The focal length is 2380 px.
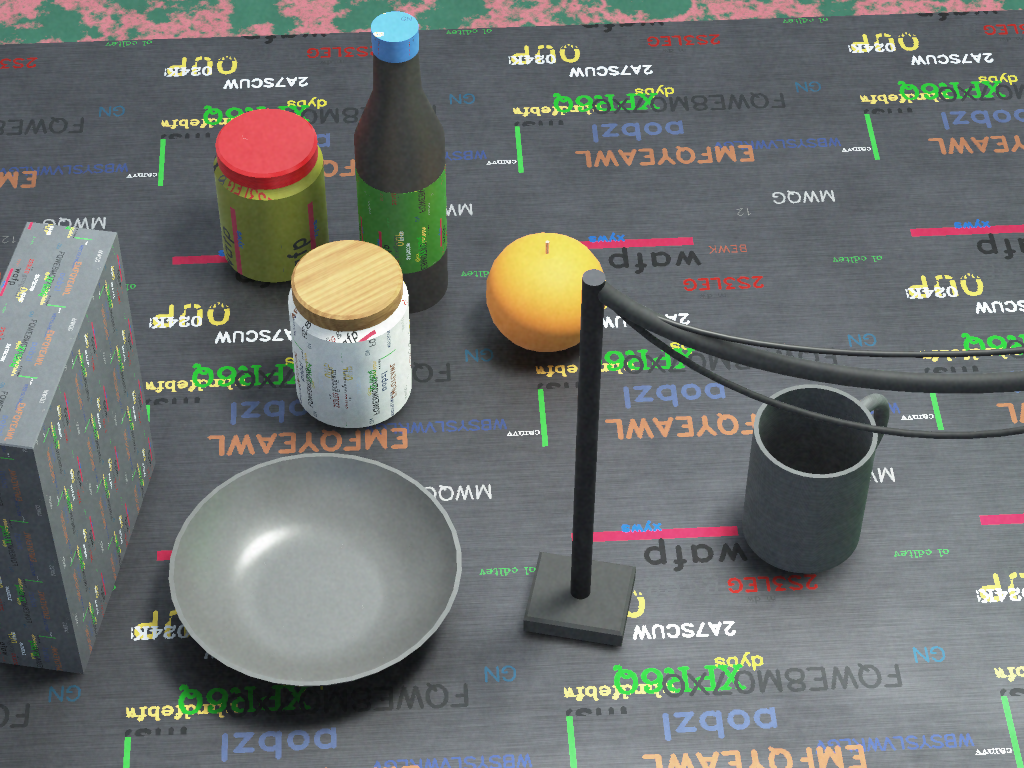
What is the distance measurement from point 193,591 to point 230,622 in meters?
0.030

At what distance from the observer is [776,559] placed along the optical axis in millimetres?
1497

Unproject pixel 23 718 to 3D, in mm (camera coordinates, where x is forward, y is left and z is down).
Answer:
(1424, 293, 201)

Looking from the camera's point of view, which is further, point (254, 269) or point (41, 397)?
point (254, 269)

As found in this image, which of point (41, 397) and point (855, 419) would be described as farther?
point (855, 419)

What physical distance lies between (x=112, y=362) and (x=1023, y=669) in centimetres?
58.3

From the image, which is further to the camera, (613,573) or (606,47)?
(606,47)

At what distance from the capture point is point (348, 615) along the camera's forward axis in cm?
147.1

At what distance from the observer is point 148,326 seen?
164.0 centimetres

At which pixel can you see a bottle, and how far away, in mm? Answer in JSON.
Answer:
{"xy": [403, 164], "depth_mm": 1545}

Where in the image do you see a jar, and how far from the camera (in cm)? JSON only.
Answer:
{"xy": [270, 193], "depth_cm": 160.1}

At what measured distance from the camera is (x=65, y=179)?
1737 millimetres

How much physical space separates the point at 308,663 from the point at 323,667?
1.1 centimetres

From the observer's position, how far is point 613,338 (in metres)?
1.634

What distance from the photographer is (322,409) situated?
5.132ft

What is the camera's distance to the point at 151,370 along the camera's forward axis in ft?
5.290

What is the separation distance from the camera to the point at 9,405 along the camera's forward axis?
1.307m

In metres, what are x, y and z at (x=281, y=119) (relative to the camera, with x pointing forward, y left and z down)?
(1.625, 0.158, -0.181)

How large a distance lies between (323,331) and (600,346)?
10.65 inches
